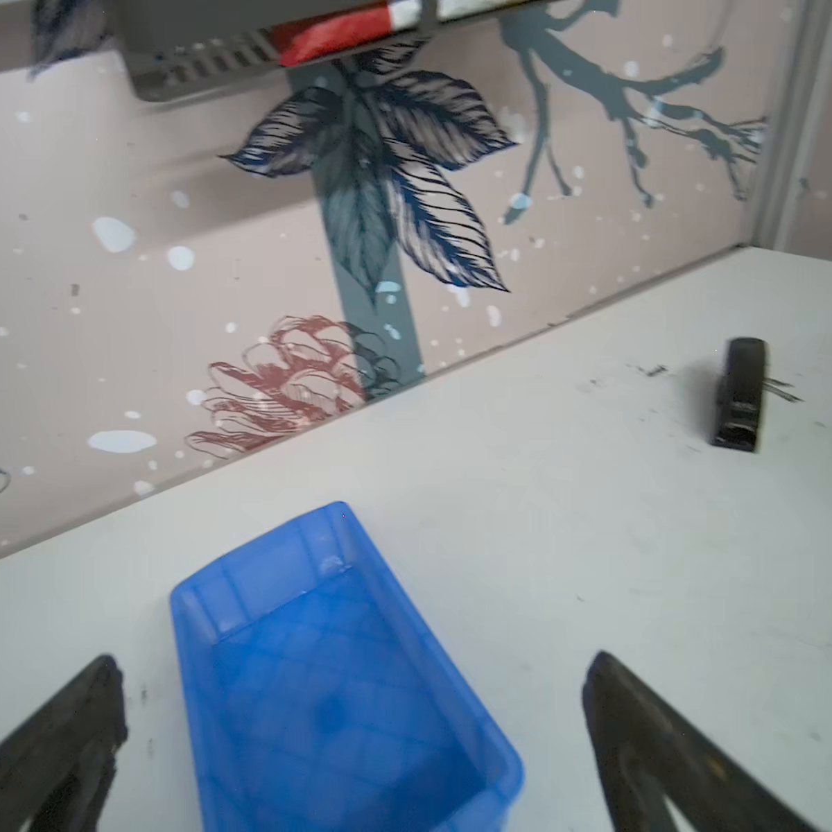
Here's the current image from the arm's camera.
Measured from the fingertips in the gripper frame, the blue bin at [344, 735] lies 0 inches right, 8 inches down and 4 inches forward.
